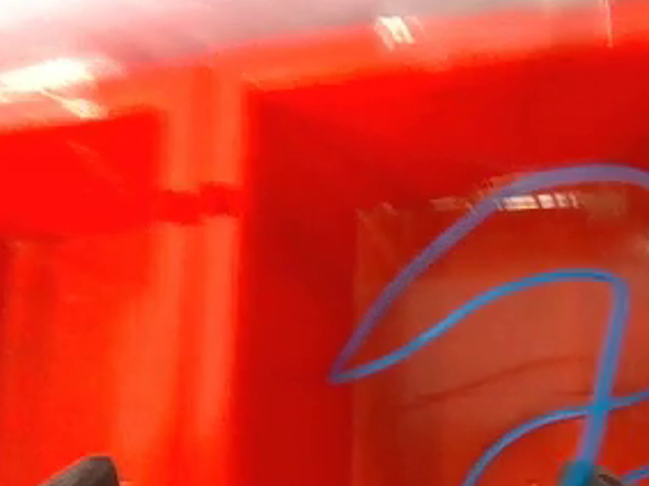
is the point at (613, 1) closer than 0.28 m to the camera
Yes
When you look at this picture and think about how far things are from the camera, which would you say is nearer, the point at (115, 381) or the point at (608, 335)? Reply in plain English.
The point at (608, 335) is in front.
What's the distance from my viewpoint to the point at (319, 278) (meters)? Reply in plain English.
Depth: 0.229 m.
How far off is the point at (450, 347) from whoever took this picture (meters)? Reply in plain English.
0.244 m, roughly.
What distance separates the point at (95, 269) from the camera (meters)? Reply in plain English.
It's about 0.287 m away.
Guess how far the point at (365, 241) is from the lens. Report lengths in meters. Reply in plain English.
The point at (365, 241) sits about 0.258 m away.
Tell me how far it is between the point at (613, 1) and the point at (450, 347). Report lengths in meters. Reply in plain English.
Roughly 0.102 m.
